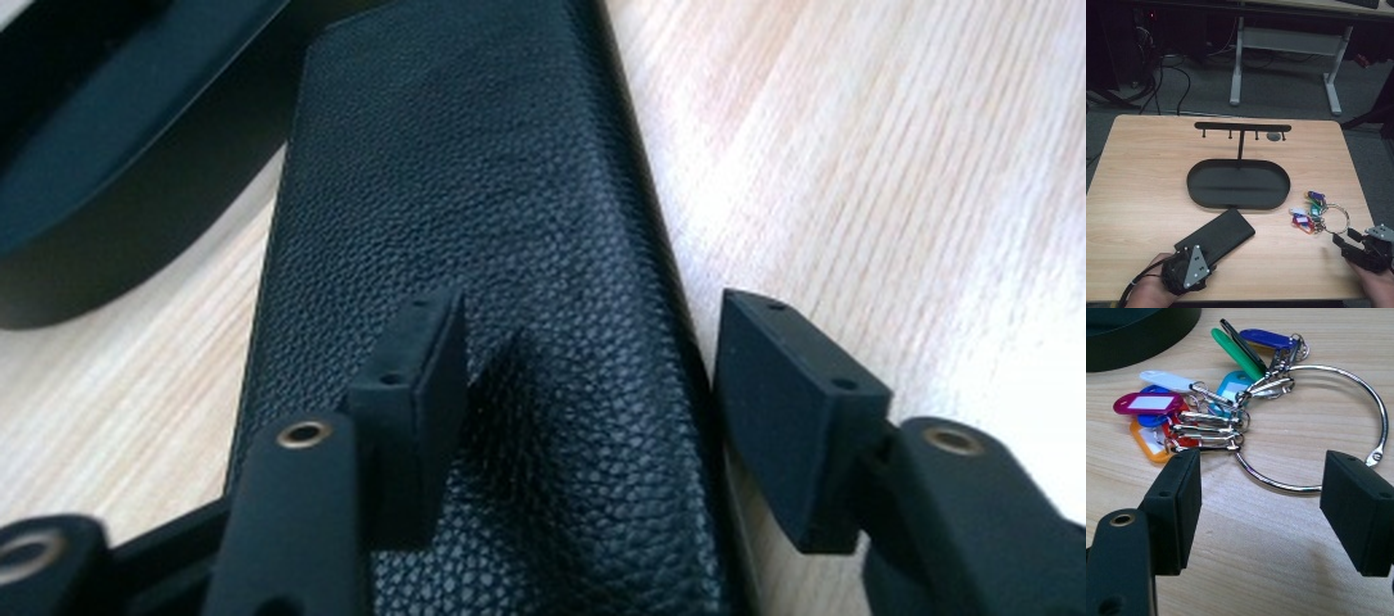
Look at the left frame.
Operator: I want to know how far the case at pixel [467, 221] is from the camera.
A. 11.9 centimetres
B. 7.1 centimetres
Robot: A.
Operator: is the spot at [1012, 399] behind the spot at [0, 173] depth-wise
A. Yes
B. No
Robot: B.
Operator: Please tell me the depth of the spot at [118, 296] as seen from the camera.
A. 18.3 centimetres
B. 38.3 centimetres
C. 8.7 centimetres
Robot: A.
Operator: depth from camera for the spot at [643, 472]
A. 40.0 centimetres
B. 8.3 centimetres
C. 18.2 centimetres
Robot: B.
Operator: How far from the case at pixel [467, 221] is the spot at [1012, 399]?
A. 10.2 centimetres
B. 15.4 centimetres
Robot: A.
